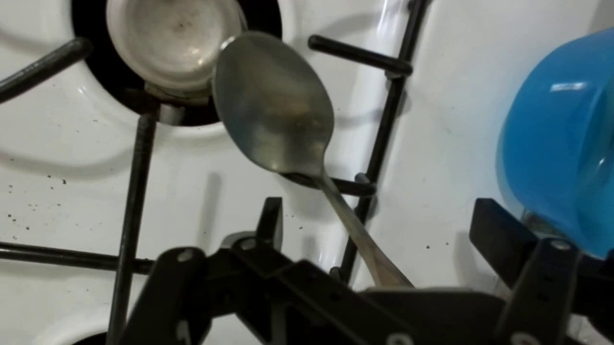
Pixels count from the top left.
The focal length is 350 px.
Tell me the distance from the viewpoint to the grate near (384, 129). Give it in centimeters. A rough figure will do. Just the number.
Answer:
19
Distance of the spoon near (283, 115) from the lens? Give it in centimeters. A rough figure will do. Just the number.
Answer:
13
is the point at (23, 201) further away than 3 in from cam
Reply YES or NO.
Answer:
YES.
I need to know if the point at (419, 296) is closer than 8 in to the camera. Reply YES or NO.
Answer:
YES.
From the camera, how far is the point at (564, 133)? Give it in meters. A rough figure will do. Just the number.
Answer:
0.15
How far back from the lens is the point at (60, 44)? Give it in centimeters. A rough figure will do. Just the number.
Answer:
17
